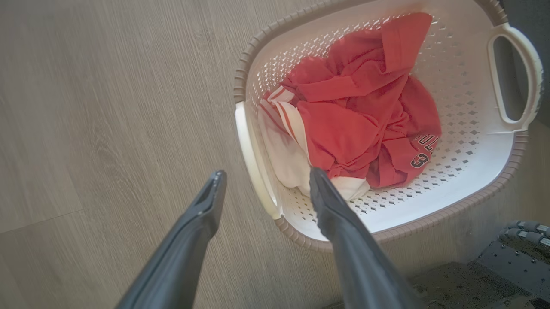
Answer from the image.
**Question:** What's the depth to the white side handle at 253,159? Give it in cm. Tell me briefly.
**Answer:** It's roughly 19.2 cm from the lens.

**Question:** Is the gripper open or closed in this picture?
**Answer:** It's open.

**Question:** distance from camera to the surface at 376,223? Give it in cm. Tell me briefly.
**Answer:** 23.8 cm, roughly.

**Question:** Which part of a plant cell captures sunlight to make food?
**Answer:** The chloroplast

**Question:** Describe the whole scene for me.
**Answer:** A white plastic basket with small holes and a beige rim sits on a wood-look floor, seen from above. Inside it is a crumpled pile of red and white clothing, some of it with dark lettering. Two dark gripper fingers reach in from the bottom edge, and some patterned fabric is partly visible at the lower right.

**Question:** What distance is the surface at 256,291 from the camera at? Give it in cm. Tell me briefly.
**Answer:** Its depth is about 37.9 cm.

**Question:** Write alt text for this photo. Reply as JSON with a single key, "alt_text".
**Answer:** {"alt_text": "View from above of a white laundry basket holding red and white clothing on a wood-look floor, with two dark gripper fingers in the foreground."}

